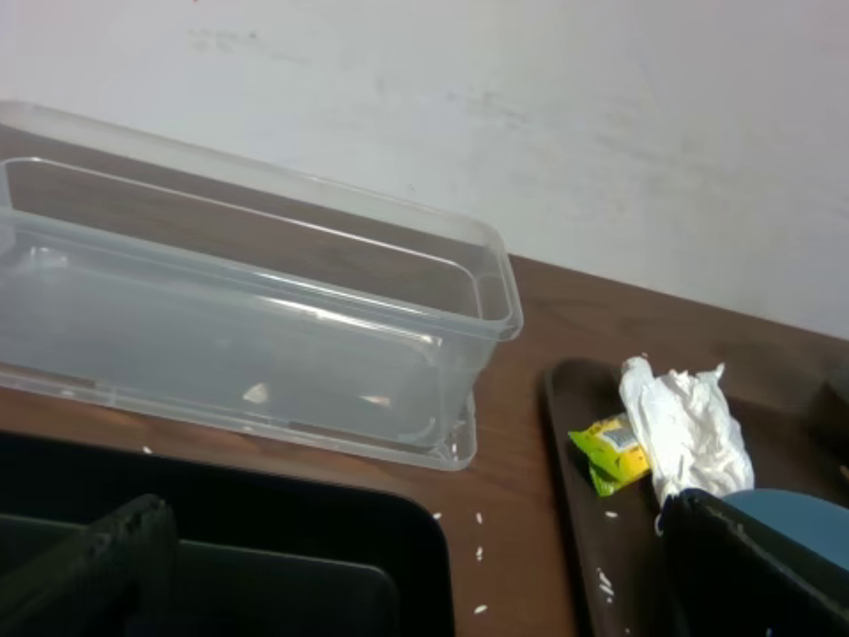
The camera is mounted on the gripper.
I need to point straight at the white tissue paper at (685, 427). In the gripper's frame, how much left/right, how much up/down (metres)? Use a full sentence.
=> In the end effector's frame, pointing the fingers straight at the white tissue paper at (685, 427) calls for a shift of 0.169 m to the right and 0.147 m down.
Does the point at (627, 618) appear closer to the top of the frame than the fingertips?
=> No.
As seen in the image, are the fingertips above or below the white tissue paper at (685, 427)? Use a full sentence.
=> The fingertips appear below the white tissue paper at (685, 427) in the image.
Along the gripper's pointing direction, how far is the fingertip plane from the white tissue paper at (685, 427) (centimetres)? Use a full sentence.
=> Only counting the approach direction, the white tissue paper at (685, 427) is forward of the fingertip plane by 22.3 cm.
